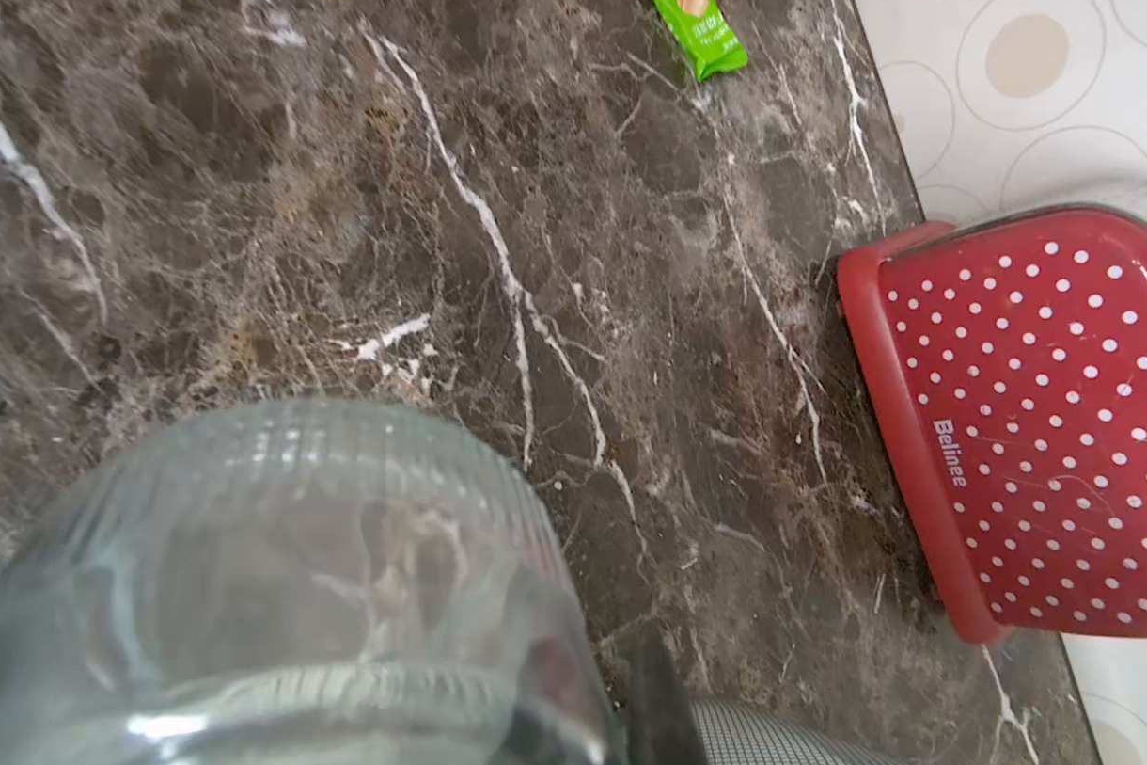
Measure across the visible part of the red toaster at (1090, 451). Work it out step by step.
Physical span ~ 24.4 cm
Edge pixels: (1085, 205), (1095, 635)
Span in pixels = sqrt((1095 - 1085)**2 + (635 - 205)**2) = 430 px
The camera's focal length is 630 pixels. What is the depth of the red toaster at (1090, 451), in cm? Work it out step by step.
Distance = focal length * physical span / span in pixels = 630 * 24.4 / 430 = 35.7 cm
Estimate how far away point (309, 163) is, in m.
0.308
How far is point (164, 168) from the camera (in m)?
0.278
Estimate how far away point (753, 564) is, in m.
0.394
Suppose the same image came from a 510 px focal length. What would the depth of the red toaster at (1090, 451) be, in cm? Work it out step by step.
Distance = focal length * physical span / span in pixels = 510 * 24.4 / 430 = 28.9 cm
